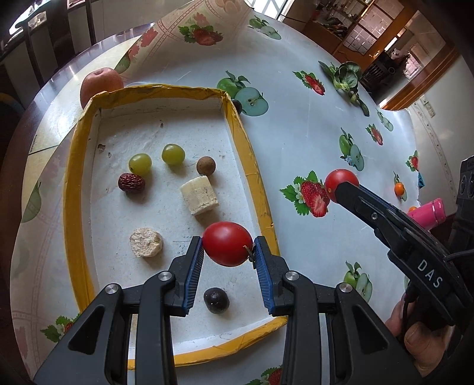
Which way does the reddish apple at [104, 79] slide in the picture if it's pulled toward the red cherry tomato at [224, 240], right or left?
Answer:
right
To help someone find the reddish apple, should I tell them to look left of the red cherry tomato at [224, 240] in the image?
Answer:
yes
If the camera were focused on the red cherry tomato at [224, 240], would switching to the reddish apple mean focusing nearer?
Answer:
no
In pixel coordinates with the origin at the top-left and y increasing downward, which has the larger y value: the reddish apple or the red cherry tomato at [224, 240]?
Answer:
the red cherry tomato
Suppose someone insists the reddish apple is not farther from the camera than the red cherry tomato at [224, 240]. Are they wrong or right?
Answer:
wrong
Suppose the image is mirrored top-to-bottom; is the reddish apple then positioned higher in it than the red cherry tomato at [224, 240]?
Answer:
no
